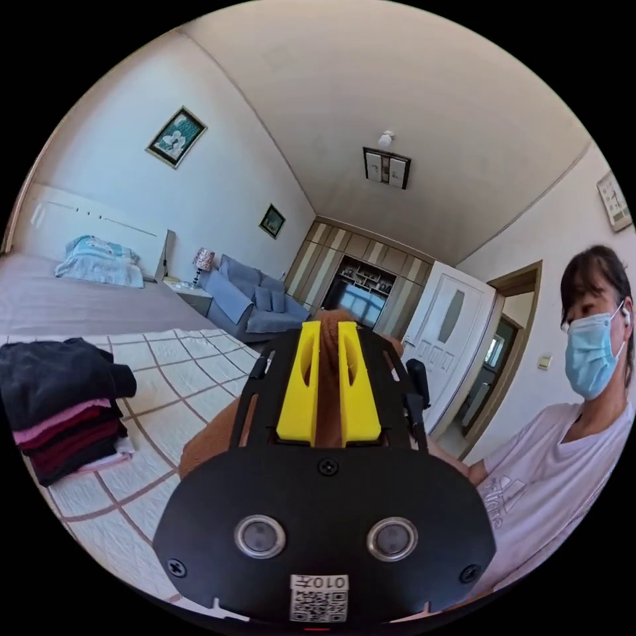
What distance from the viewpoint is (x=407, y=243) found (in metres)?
3.905

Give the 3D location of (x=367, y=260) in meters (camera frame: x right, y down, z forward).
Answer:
(1.172, -1.593, 4.342)

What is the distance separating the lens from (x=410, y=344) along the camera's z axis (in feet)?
7.593

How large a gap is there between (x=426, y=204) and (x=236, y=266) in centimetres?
321.9

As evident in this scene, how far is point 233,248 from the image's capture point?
281.9 cm

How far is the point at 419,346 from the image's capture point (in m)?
2.275

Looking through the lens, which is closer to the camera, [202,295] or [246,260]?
[202,295]

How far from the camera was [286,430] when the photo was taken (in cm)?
6.3

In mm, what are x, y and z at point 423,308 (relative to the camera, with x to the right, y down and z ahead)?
(1404, -222, 2287)

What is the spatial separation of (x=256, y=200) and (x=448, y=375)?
13.229 feet

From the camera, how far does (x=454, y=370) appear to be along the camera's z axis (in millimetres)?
2053

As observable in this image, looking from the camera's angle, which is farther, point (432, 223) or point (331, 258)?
point (331, 258)

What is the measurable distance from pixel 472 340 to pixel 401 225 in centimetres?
265.1

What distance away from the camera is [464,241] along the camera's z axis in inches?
100.91

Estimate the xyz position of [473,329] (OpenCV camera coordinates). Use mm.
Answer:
(2023, 62, 1960)

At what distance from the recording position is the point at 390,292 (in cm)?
421.7

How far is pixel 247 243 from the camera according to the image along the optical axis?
10.009 feet

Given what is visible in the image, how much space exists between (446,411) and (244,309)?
3.084 metres

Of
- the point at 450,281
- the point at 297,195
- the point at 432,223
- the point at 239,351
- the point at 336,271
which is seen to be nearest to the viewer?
the point at 239,351

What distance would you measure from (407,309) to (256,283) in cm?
331.4

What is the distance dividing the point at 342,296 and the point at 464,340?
3.124 m

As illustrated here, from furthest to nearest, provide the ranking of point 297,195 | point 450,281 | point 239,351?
1. point 297,195
2. point 450,281
3. point 239,351

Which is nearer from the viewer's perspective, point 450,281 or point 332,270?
point 450,281
